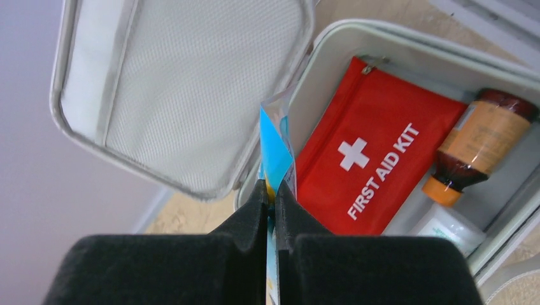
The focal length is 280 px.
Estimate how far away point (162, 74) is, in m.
0.273
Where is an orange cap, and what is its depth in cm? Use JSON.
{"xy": [439, 192], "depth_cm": 23.7}
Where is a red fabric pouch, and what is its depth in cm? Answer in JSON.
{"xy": [366, 157], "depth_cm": 29.1}
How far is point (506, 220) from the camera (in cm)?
19.6
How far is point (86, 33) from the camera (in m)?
0.258
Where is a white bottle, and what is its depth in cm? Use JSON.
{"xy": [443, 223], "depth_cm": 22.5}
